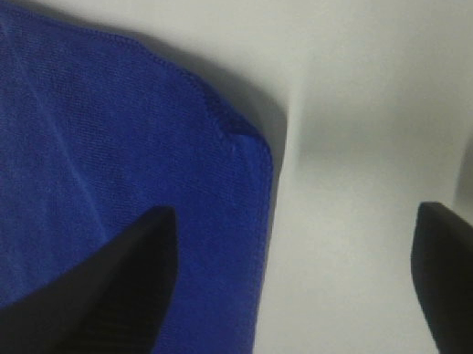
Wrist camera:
> how far sideways is the deep blue towel at <112, 134> from the tool tip
Use metres.
0.076 to the left
> What is the projected distance from the fingertips to the deep blue towel at <112, 134> along the approach direction in metres? Digits only.
0.085
